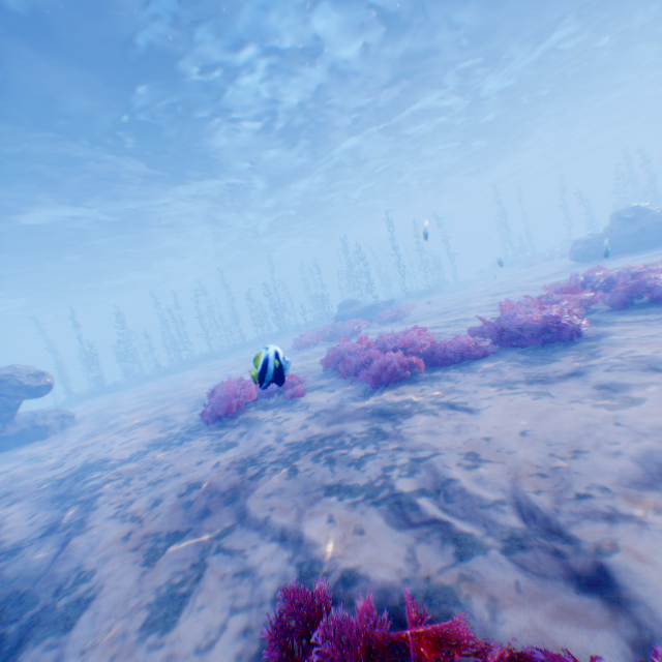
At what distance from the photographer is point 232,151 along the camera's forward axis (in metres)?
20.8

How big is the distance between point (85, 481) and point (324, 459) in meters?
4.94

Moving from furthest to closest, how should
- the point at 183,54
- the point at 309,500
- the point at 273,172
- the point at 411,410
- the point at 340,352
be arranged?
the point at 273,172 → the point at 183,54 → the point at 340,352 → the point at 411,410 → the point at 309,500

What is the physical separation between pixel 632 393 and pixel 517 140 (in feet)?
136

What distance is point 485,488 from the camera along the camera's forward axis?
271 cm

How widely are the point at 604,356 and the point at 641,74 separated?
39.1m

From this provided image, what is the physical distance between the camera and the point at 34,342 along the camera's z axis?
76500 millimetres

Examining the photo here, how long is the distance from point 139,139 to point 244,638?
21.2 m

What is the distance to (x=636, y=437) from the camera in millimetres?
2758

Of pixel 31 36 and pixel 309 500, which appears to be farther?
pixel 31 36

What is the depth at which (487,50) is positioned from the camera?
18.3 m

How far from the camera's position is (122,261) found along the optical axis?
36094 mm

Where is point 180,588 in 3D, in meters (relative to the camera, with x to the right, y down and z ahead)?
(-1.27, 2.17, 2.79)

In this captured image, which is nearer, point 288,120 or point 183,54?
point 183,54

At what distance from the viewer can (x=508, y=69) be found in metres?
21.0

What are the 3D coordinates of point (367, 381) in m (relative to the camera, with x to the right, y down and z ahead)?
(0.69, 0.94, 6.18)

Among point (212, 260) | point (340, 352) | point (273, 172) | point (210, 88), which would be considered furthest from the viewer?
point (212, 260)

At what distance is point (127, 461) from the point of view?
6434mm

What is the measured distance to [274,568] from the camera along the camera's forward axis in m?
2.64

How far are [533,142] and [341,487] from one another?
1855 inches

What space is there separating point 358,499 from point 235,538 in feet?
4.05

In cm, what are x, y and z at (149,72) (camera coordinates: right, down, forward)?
(-728, -1036, 1328)
